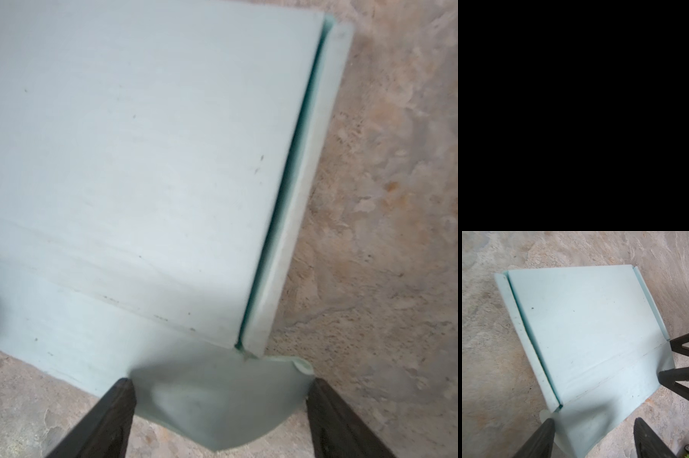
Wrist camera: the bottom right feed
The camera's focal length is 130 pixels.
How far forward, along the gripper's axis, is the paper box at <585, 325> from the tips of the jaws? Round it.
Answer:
2 inches in the pointing direction.
